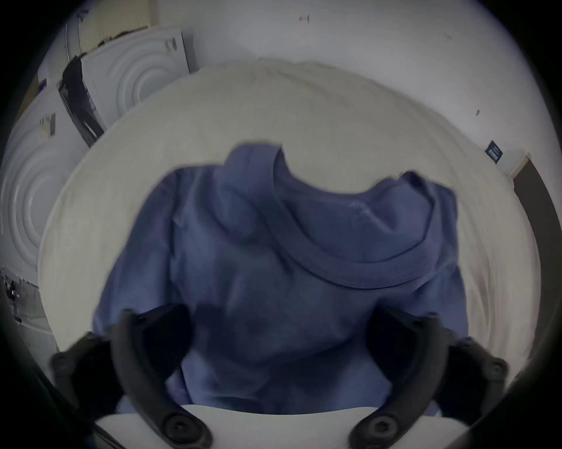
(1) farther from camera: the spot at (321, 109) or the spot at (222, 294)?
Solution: The spot at (321, 109) is further.
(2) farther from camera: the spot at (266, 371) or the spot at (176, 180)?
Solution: The spot at (176, 180) is further.
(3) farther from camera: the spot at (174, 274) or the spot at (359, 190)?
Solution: The spot at (359, 190) is further.
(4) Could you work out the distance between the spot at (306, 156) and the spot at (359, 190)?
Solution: Close to 59 millimetres.
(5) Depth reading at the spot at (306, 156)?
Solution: Around 148 millimetres.
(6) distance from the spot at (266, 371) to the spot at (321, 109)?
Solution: I get 292 millimetres.
